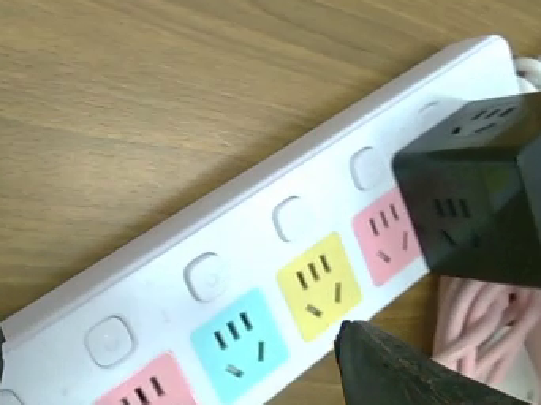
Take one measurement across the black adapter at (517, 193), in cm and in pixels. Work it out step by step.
Physical span ≈ 7.8 cm
Opposite edges: (497, 98), (538, 287)
Apparent span = √((538 - 497)² + (287 - 98)²) = 193 px
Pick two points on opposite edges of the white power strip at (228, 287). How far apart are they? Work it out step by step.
Physical span ≈ 8.0 cm
Opposite edges: (173, 217), (298, 375)
Apparent span = √((298 - 173)² + (375 - 217)²) = 201 px
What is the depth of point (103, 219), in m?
0.23
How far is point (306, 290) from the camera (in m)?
0.24
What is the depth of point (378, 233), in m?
0.26
